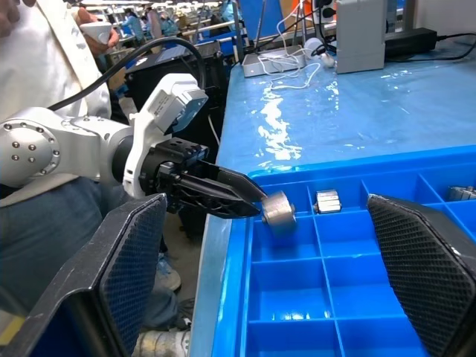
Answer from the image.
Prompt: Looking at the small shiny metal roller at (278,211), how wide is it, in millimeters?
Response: 27 mm

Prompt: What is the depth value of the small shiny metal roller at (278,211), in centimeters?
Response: 23.5 cm

